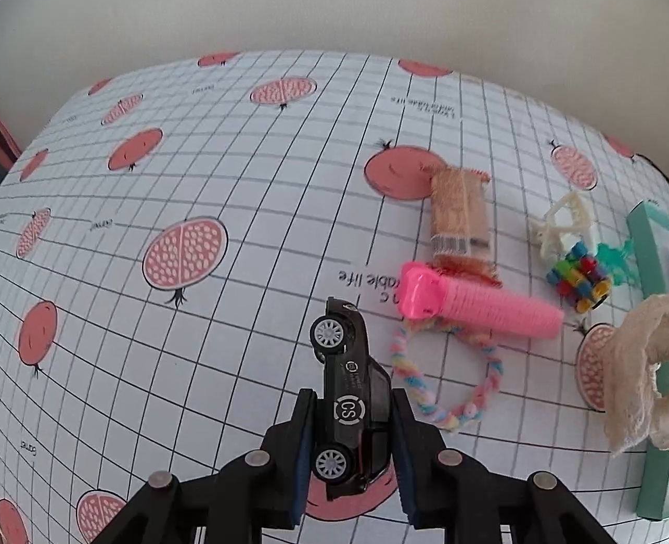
Operator: the cracker packet vs pixel 267,165, which is further away
Answer 'absent' if you can't see it.
Robot: pixel 267,165
Operator: What is the distance between the camera and pixel 370,380, in inches? Just the number.
Robot: 4.0
Operator: Point to a pink hair roller. Answer 'absent' if you can't see it.
Robot: 485,310
Operator: black toy car visible? Return a boolean.
Robot: true
